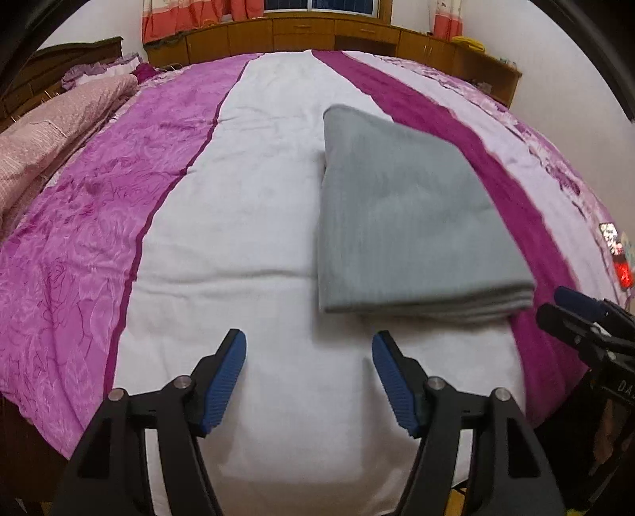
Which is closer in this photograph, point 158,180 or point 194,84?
point 158,180

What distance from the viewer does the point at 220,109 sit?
1.162 ft

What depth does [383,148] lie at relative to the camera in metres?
0.179

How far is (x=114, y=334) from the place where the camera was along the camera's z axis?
127mm

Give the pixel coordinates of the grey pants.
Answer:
(408, 214)

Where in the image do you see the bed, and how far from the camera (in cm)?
(258, 198), 20.0 cm

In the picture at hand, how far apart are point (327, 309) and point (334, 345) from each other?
1.09 inches

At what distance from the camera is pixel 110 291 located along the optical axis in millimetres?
144

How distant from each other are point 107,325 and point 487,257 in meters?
0.269

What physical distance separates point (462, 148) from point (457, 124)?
0.379 feet

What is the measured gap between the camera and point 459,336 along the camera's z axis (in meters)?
0.132

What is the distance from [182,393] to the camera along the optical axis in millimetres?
66

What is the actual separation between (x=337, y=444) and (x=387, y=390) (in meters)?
0.043

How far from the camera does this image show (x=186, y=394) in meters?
0.066

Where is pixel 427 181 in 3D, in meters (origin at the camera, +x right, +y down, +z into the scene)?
(0.097, -0.072, 0.170)

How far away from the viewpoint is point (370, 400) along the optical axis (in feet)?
0.373

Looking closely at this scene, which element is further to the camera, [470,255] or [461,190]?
[461,190]

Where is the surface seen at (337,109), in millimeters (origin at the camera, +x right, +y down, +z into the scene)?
(29, -155, 196)

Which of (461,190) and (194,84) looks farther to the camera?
(194,84)
